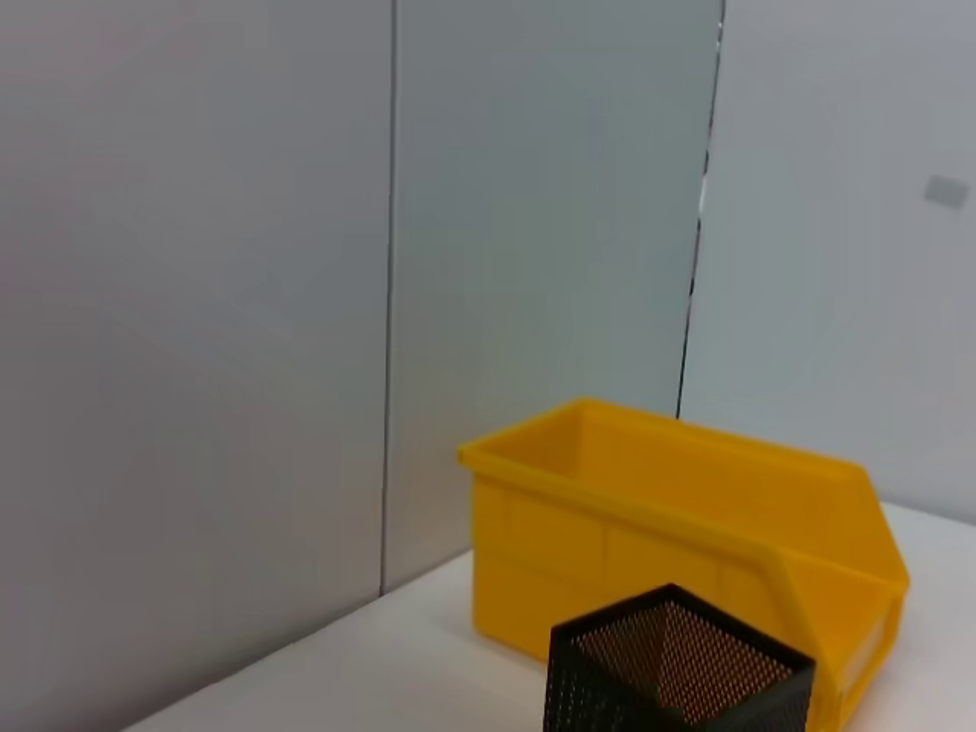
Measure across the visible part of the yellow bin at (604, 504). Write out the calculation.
Real size ~ 23.9 cm
Opposite edges: (474, 508), (900, 615)
Size in the image = sqrt((900 - 474)**2 + (615 - 508)**2) = 439 px
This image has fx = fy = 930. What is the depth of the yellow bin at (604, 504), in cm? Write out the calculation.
Depth = focal length * real size / size in the image = 930 * 23.9 / 439 = 50.6 cm
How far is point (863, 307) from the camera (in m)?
0.796
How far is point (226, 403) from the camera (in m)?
0.468
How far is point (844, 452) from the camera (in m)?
0.830
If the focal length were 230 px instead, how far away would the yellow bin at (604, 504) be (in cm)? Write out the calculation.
Depth = focal length * real size / size in the image = 230 * 23.9 / 439 = 12.5 cm
